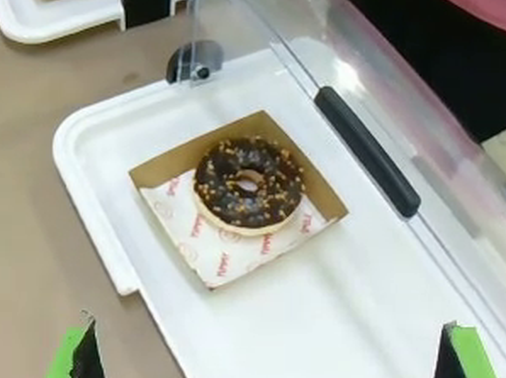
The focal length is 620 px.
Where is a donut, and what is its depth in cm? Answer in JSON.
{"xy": [247, 182], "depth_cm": 52.2}
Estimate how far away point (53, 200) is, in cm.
52.0
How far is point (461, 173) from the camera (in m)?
0.360
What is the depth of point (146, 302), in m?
0.458
